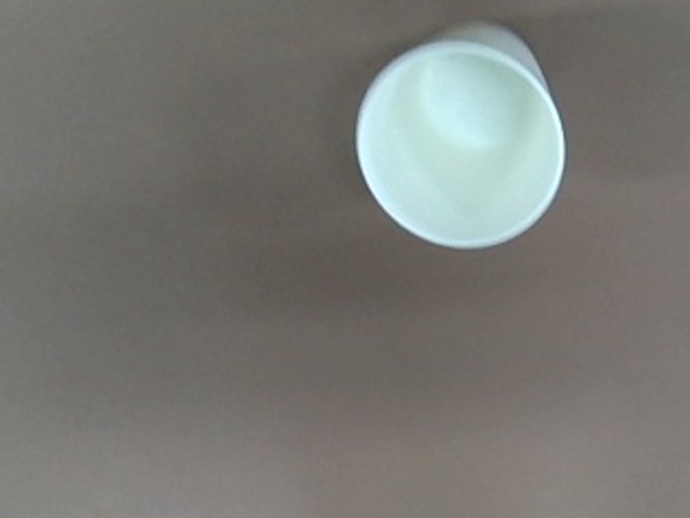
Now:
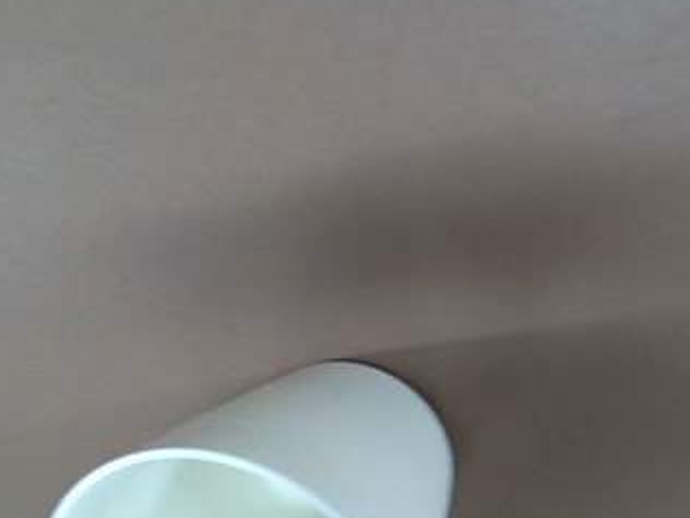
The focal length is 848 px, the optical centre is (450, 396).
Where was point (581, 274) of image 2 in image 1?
out of view
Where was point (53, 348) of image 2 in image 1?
[280, 10]
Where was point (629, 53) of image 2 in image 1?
out of view
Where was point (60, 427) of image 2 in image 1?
[278, 68]
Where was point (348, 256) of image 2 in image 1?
out of view
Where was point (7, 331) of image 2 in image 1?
out of view
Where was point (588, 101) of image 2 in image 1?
out of view
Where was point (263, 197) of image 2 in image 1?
out of view
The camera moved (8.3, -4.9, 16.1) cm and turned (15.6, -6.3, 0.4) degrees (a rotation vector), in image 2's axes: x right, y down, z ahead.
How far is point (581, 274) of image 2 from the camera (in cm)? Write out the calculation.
In image 1: out of view, so can't triangulate
Depth by eye ≈ 20.7 cm
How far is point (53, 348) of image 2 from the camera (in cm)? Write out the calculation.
In image 1: (280, 10)
Lens distortion: small
With the camera's turn undone = (280, 10) rotated by (-15.6, 6.3, -0.4) degrees = (384, 268)
Shift in x = 384 − 53 = 331 px
Pixels from centre = 384 − 450 = -66 px
Depth = (focal length × move right − pixels from centre × move ahead) ÷ shift = (848 × 8.3 − (-66) × 16.1) ÷ 331 = (7038.4 − (-1062.6)) ÷ 331 = 8101 ÷ 331 = 24.5 cm
